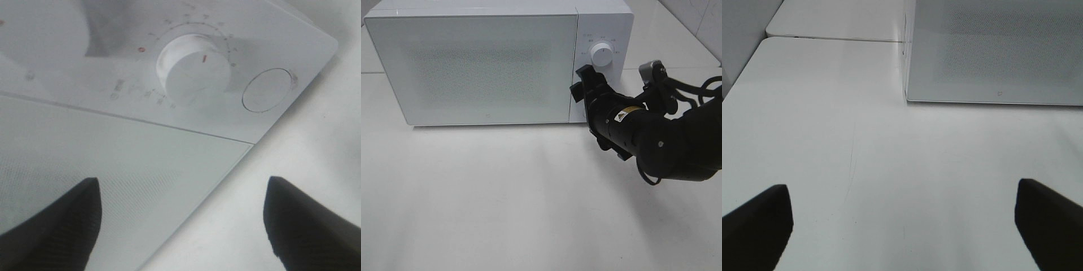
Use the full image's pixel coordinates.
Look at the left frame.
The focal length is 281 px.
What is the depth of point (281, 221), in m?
0.101
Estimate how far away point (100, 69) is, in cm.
14.3
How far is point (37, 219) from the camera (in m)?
0.083
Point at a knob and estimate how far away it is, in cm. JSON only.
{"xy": [189, 70], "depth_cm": 13.8}
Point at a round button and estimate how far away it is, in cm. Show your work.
Position in the image: (266, 91)
Opposite edges: (246, 108), (287, 72)
Span in the image = sqrt((287 - 246)**2 + (108 - 72)**2) = 55 px
Physical span ~ 3.4 cm
Depth = focal length * physical span / span in the image = 281 * 3.4 / 55 = 17.4 cm
